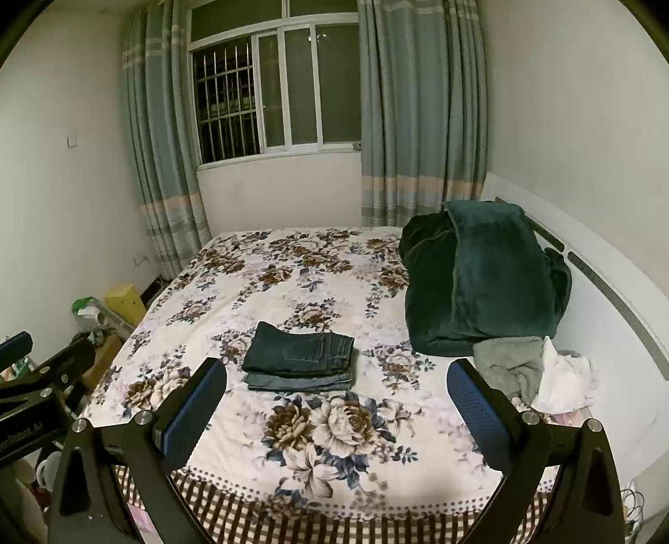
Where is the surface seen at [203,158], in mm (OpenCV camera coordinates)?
(-1153, -1008, 2003)

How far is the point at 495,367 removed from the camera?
700 millimetres

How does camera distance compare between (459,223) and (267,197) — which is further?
(267,197)

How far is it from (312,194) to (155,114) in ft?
4.893

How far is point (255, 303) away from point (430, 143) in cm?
145.1

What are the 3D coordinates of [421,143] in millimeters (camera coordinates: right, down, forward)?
(574, -855, 1552)

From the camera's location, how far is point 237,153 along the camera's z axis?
202.0 cm

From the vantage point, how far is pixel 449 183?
5.346ft

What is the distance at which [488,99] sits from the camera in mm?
1343

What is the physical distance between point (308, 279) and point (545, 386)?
1059mm

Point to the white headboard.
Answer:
(619, 301)

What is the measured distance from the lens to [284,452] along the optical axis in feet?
1.865

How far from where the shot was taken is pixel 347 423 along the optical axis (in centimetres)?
64.9

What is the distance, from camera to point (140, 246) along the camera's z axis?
1965 millimetres

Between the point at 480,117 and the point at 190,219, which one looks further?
the point at 190,219

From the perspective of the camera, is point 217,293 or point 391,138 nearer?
point 217,293

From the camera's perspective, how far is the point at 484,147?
148.1cm

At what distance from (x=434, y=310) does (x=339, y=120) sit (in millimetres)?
1531
